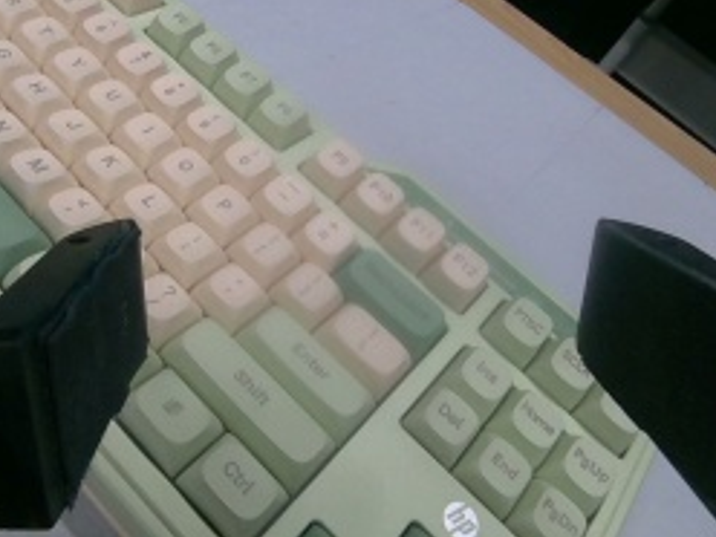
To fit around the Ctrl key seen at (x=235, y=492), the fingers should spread 2 centimeters.
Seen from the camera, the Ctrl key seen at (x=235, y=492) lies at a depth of 15 centimeters.
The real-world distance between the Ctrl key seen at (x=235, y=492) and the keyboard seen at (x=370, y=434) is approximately 4 centimeters.
